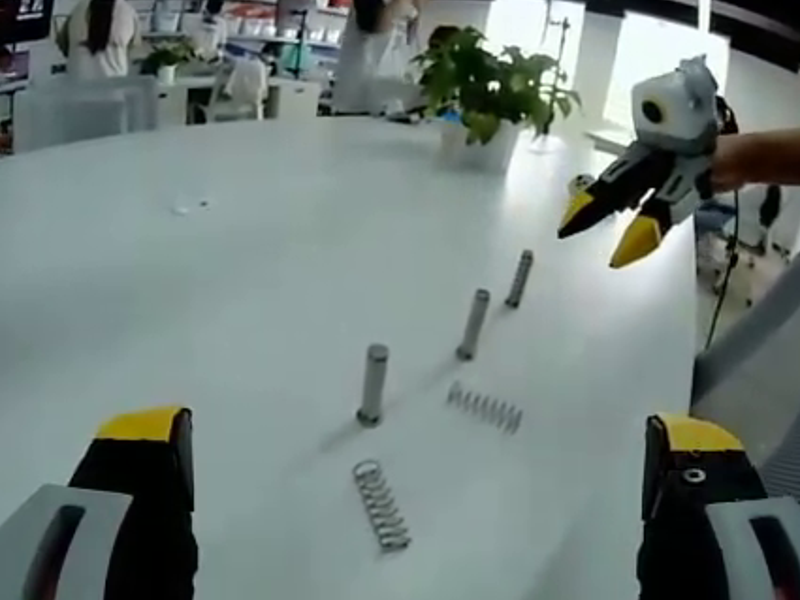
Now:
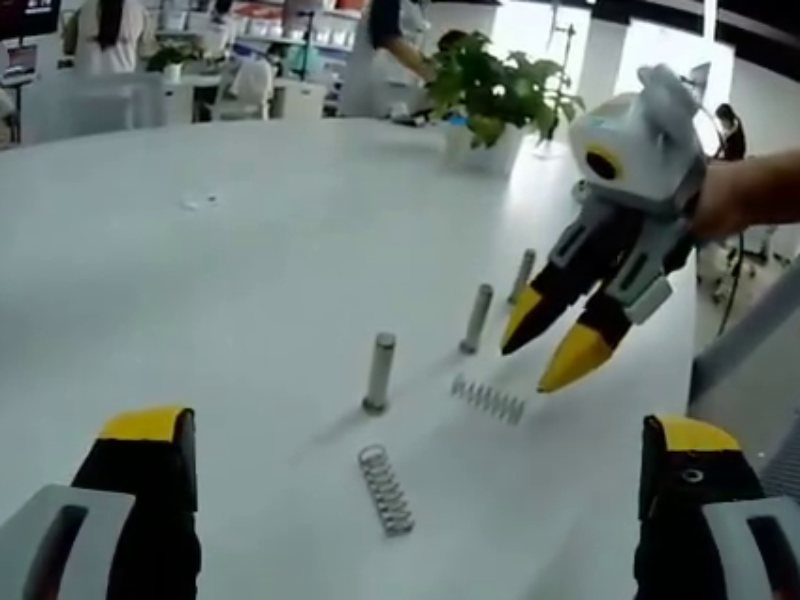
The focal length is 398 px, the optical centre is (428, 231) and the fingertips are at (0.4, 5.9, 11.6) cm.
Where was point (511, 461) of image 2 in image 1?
[508, 469]
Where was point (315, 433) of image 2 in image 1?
[309, 444]
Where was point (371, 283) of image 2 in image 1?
[365, 288]
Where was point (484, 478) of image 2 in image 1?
[481, 490]
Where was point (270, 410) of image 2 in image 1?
[263, 421]
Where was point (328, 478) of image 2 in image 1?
[323, 492]
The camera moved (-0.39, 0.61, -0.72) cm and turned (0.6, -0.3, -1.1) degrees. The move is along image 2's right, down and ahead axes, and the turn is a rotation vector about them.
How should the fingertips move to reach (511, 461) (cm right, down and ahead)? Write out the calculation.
Match in image 1: (508, 469)
Lens distortion: too large to triangulate
Estimated depth ≈ 20.6 cm
Right of the camera ≈ 4.9 cm
Down from the camera ≈ 13.8 cm
From the fingertips = (right, down, depth) − fingertips = (4.9, 13.8, 20.6) − (0.4, 5.9, 11.6) = (4.5, 7.9, 9.0) cm
Would closing now pinch that exact spot? no
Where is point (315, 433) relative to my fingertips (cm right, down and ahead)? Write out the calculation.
Match in image 1: (309, 444)
Lens distortion: too large to triangulate
Estimated depth ≈ 20.3 cm
Right of the camera ≈ -6.6 cm
Down from the camera ≈ 11.7 cm
From the fingertips = (right, down, depth) − fingertips = (-6.6, 11.7, 20.3) − (0.4, 5.9, 11.6) = (-7.0, 5.8, 8.7) cm
Would closing now pinch that exact spot? no
